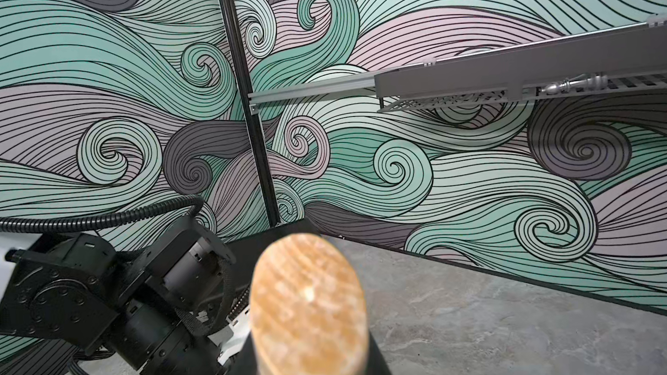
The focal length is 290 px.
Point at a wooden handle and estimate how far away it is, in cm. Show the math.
Location: (307, 307)
Edges: (251, 332), (367, 328)
Apparent size = sqrt((367 - 251)^2 + (332 - 328)^2) = 116 px
Physical size: about 2.7 cm
Distance from the camera = focal length * physical size / apparent size = 290 * 2.7 / 116 = 6.8 cm
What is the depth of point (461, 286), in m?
0.567
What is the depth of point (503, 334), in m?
0.459
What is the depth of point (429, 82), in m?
0.445
